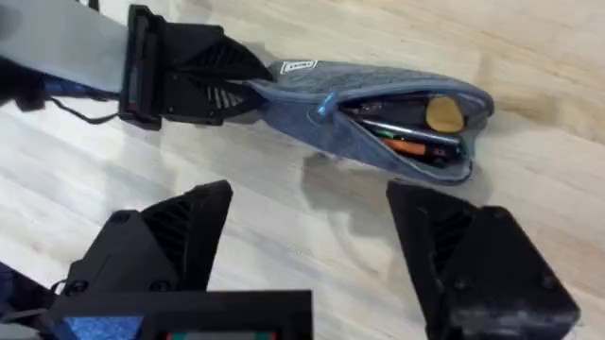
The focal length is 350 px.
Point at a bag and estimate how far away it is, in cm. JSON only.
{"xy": [314, 88], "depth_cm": 30.1}
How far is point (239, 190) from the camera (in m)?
0.421
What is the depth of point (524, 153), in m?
0.342
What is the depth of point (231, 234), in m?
0.429
